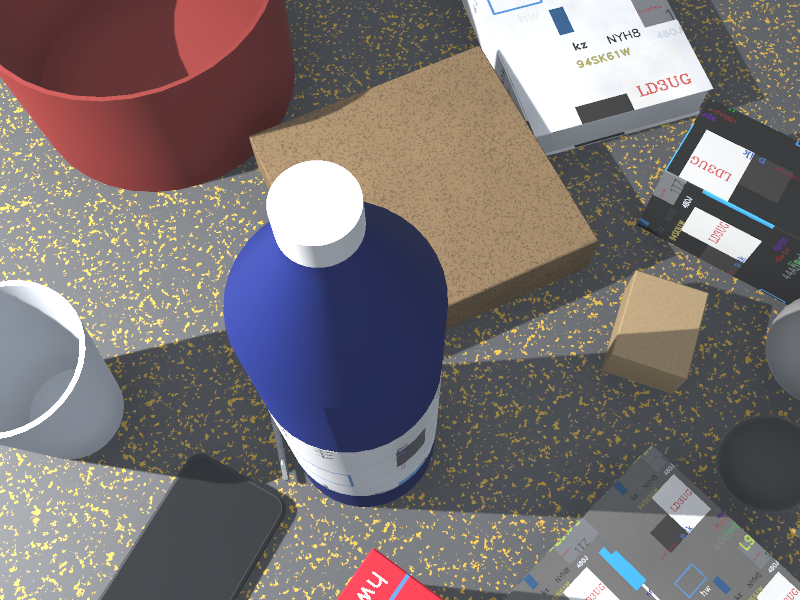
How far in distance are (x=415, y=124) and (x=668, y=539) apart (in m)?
0.307

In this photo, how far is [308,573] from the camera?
1.737ft

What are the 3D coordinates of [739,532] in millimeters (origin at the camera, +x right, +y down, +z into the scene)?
(195, 133, 506)

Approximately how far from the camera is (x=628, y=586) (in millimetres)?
496

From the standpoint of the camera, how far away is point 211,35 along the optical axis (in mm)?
675

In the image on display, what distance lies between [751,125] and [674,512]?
0.245m

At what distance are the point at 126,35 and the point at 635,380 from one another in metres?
0.455

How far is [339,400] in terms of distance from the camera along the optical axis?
1.069 ft

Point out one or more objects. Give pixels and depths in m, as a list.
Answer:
- box [655,332]: 0.547 m

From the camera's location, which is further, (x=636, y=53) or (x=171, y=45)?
(x=171, y=45)

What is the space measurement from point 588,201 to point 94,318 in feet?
1.146

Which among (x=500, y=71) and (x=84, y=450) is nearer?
(x=84, y=450)

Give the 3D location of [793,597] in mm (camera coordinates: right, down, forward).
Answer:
(220, 166, 493)

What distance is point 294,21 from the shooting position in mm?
684

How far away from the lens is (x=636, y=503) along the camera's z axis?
0.513m

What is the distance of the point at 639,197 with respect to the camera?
0.622 metres

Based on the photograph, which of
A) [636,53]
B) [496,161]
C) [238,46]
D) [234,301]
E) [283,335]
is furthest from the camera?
[636,53]

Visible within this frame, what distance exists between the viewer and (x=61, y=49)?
0.673m
